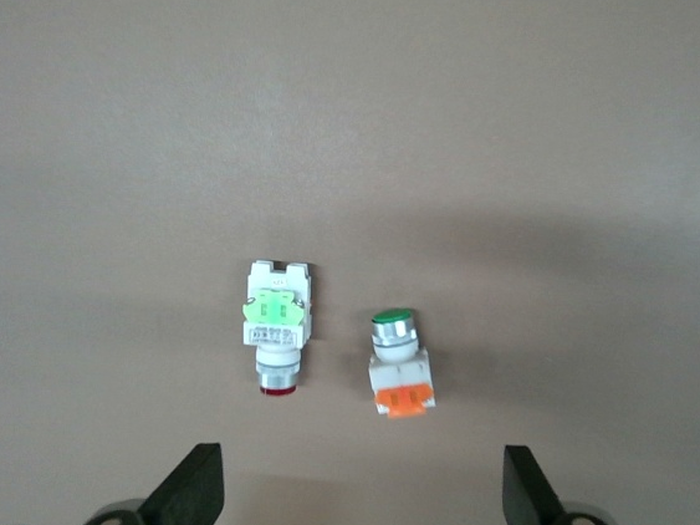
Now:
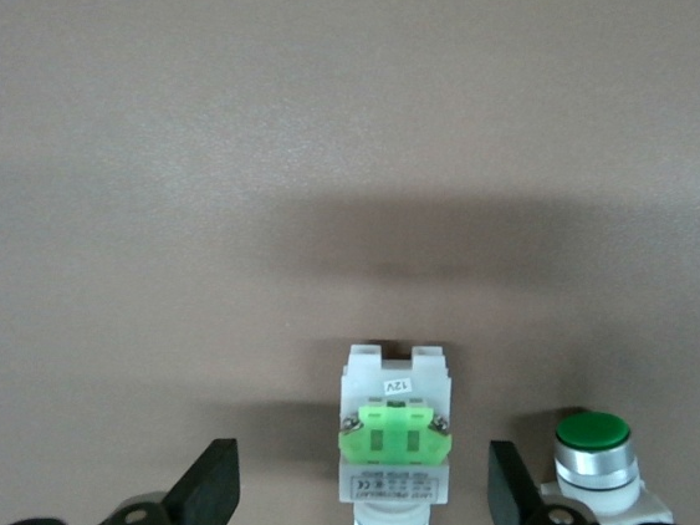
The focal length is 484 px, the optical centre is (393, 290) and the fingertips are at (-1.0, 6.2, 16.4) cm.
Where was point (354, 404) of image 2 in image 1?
[253, 290]
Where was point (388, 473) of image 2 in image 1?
[269, 328]
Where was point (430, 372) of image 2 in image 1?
[296, 275]
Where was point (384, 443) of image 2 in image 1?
[267, 311]
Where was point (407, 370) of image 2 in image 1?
[283, 273]
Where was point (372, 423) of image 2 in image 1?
[261, 300]
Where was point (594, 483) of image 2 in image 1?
[389, 342]
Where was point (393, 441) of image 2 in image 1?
[272, 310]
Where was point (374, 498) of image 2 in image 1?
[262, 343]
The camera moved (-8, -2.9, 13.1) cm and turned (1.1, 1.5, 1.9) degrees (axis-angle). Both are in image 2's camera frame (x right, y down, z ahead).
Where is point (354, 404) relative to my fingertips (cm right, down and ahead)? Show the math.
Match in image 1: (253, 290)
Lens distortion: small
Corrected for the turn = (253, 290) rotated by (-1.1, -1.5, -1.9) degrees = (239, 304)
Disparity in x = 239 − 354 = -115 px
Pixels from centre = 239 − 393 = -154 px
Depth = (focal length × move right − pixels from centre × move ahead) ÷ disparity = (484 × (-8) − (-154) × 13.1) ÷ (-115) = (-3872 − (-2017.4)) ÷ (-115) = -1854.6 ÷ (-115) = 16.1 cm
Right of the camera = (x − centre x) × depth ÷ focal length = (354 − 393) × 16.1 ÷ 484 = -1.3 cm
Down from the camera = (y − centre y) × depth ÷ focal length = (404 − 290) × 16.1 ÷ 484 = 3.8 cm
Offset = (right, down, depth) − fingertips = (-1.3, 3.8, 16.1) − (-1.0, 6.2, 16.4) = (-0.3, -2.4, -0.3) cm
Between the fingers? no
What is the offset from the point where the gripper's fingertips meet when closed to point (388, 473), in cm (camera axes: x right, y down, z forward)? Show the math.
Match in image 1: (269, 328)
Lens distortion: small
Corrected for the turn = (269, 328) rotated by (-1.1, -1.5, -1.9) degrees = (257, 342)
Disparity in x = 257 − 388 = -131 px
Pixels from centre = 257 − 393 = -136 px
Depth = (focal length × move right − pixels from centre × move ahead) ÷ disparity = (484 × (-8) − (-136) × 13.1) ÷ (-131) = (-3872 − (-1781.6)) ÷ (-131) = -2090.4 ÷ (-131) = 16.0 cm
Right of the camera = (x − centre x) × depth ÷ focal length = (388 − 393) × 16.0 ÷ 484 = -0.2 cm
Down from the camera = (y − centre y) × depth ÷ focal length = (473 − 290) × 16.0 ÷ 484 = 6.0 cm
Offset = (right, down, depth) − fingertips = (-0.2, 6.0, 16.0) − (-1.0, 6.2, 16.4) = (0.8, -0.2, -0.4) cm
Between the fingers? yes
